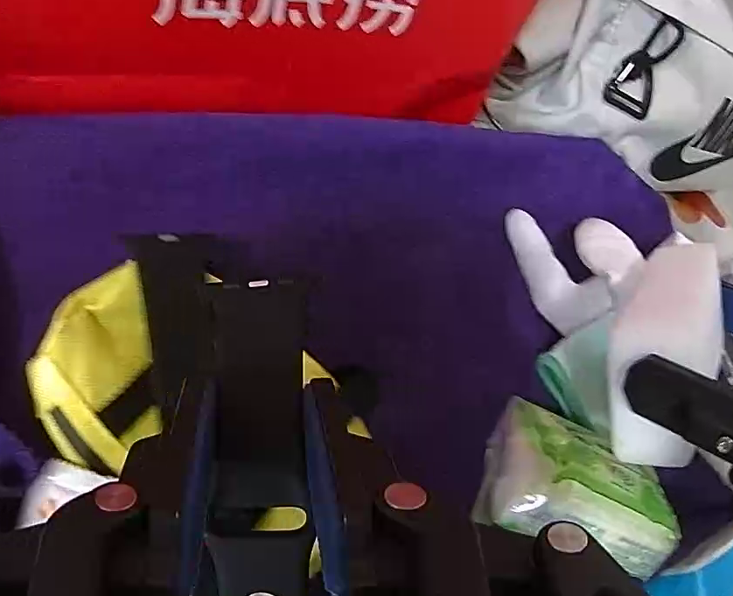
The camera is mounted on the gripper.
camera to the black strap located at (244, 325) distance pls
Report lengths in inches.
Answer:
The depth is 5.1 in.
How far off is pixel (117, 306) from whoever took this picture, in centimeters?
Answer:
Maybe 14.5 cm.
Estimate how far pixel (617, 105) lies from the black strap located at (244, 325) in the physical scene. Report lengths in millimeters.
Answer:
Roughly 251 mm in a straight line.
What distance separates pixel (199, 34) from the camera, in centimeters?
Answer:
Roughly 16.6 cm from the viewpoint.
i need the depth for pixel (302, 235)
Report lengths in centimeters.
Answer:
The camera is 21.3 cm from pixel (302, 235).
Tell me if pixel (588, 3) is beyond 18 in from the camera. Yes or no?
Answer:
no
